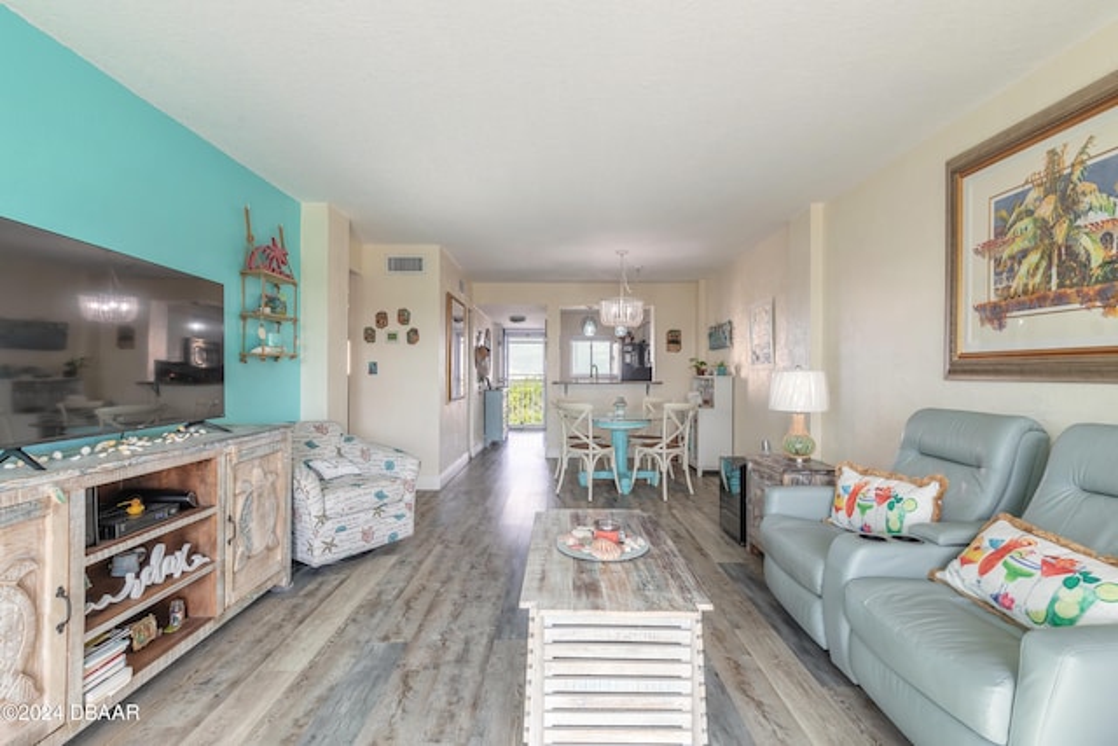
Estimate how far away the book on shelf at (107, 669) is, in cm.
173.6
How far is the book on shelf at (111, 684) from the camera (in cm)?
174.9
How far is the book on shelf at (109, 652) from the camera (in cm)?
178.5
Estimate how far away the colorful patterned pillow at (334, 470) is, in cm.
341.8
